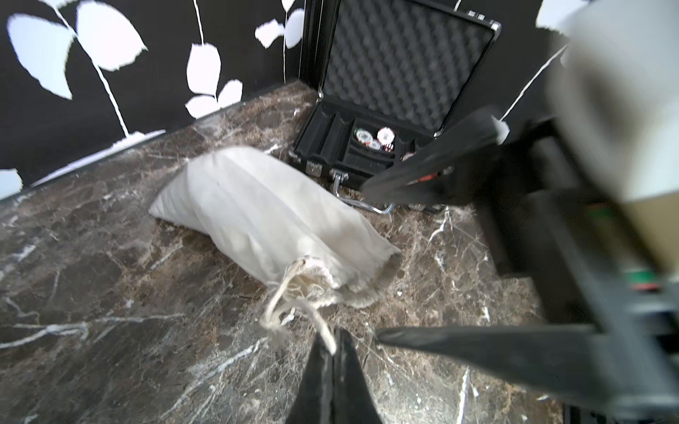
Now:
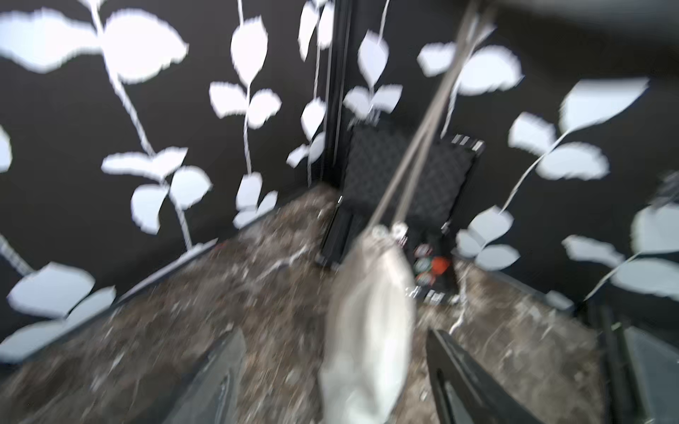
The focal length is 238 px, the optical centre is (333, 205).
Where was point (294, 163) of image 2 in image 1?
[265, 42]
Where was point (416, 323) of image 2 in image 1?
[397, 227]
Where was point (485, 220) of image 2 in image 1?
hidden
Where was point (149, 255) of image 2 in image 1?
[65, 131]
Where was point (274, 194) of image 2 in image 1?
[237, 85]
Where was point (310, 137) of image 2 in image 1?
[286, 7]
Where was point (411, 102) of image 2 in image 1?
out of view
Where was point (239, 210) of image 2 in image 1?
[192, 93]
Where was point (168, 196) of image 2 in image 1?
[76, 44]
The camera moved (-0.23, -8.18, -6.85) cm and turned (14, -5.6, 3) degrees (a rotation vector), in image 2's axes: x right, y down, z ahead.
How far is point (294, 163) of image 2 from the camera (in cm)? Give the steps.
Same point in image 1: (265, 42)
Lens distortion: small, but non-square pixels can throw off triangulation
Depth ≈ 70.8 cm
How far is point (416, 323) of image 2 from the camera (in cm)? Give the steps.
Same point in image 1: (397, 227)
Lens distortion: small, but non-square pixels can throw off triangulation
Depth ≈ 45.5 cm
